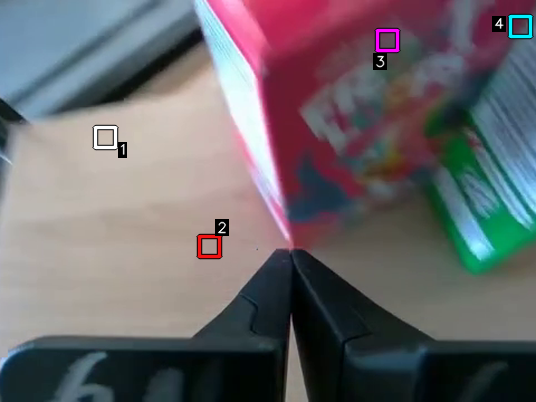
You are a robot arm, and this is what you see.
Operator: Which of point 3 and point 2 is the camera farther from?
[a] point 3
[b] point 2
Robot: b
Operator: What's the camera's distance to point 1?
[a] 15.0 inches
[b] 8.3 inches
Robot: b
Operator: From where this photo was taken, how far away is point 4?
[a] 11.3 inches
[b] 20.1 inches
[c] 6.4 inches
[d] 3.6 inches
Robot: d
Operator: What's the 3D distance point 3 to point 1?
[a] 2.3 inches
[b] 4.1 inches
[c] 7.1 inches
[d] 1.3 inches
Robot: c
